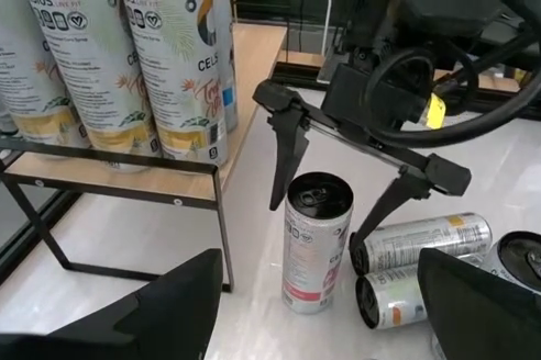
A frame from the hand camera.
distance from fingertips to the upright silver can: 19cm.
